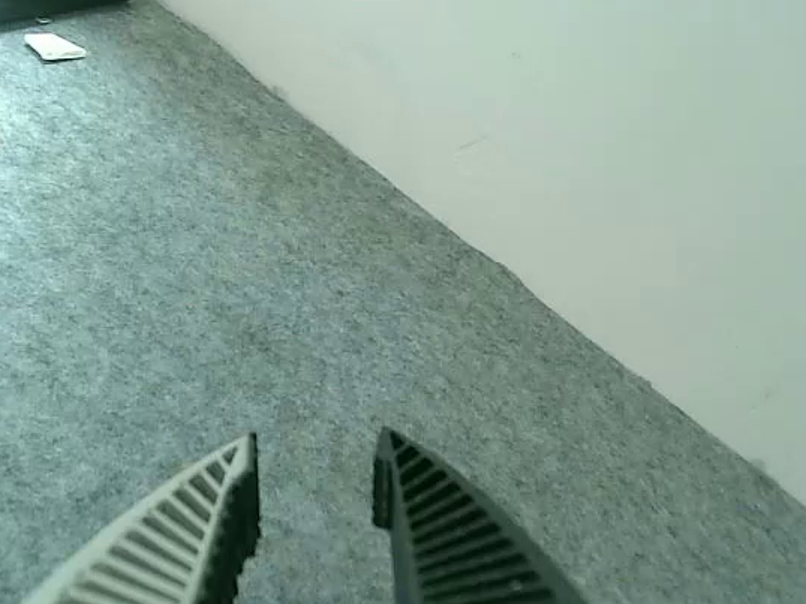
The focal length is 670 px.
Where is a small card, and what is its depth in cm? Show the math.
Pixel: (53, 48)
Endpoints: (30, 47), (80, 47)
Apparent span = 80 - 30 = 50 px
Real span ≈ 2.8 cm
Distance = focal length * real span / apparent span = 670 * 2.8 / 50 = 37.5 cm
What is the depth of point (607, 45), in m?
0.355
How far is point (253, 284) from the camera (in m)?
0.329
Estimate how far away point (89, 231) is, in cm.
30.4
